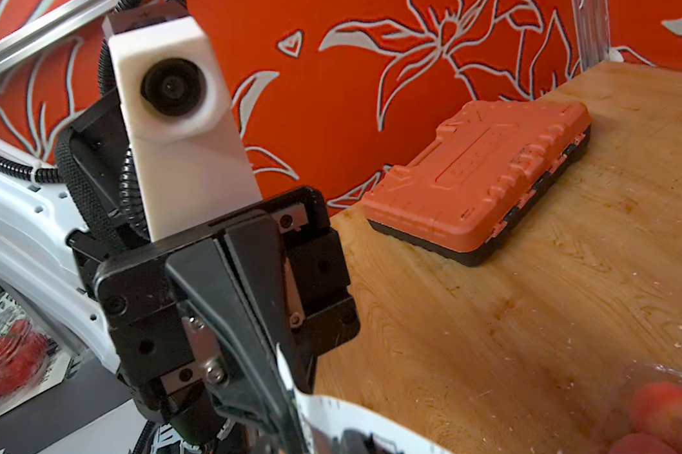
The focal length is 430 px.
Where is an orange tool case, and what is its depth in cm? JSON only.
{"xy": [448, 201], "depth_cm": 53.0}
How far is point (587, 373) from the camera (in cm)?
36.1
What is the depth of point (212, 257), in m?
0.163
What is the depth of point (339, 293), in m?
0.187
